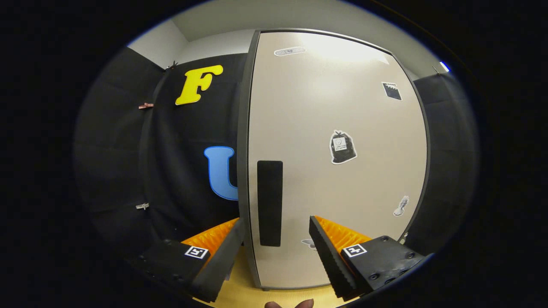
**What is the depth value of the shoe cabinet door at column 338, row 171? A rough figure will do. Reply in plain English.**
Depth: 19 cm.

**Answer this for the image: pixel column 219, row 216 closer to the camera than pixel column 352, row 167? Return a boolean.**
false

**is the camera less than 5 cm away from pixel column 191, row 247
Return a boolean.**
false

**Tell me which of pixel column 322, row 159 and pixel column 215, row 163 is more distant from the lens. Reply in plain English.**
Probably pixel column 215, row 163.

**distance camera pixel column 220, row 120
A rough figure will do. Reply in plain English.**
Close to 65 cm.

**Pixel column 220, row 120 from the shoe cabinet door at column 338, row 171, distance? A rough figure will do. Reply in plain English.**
About 65 cm, straight-line.

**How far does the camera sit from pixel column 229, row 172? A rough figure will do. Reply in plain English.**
66 cm from the camera.

